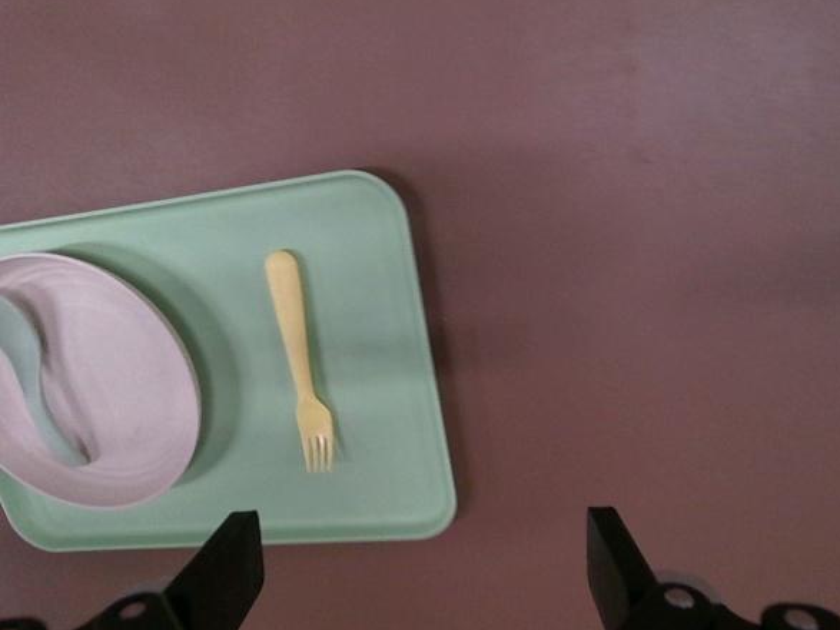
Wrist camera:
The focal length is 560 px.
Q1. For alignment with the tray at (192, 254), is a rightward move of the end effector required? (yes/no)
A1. No

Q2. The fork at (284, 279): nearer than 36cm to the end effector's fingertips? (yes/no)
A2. Yes

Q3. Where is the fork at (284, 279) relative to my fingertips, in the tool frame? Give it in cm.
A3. 10.4cm left; 5.9cm up; 20.9cm forward

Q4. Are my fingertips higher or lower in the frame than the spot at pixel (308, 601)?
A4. Higher

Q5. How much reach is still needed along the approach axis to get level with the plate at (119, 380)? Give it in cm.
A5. 24.2cm

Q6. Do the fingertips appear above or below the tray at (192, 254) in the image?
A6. Below

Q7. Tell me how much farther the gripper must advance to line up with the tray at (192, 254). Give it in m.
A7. 0.217m

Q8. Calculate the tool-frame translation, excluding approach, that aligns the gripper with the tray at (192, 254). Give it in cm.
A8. 16.7cm left; 7.6cm up

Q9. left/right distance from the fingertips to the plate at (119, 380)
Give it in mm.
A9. 238mm left

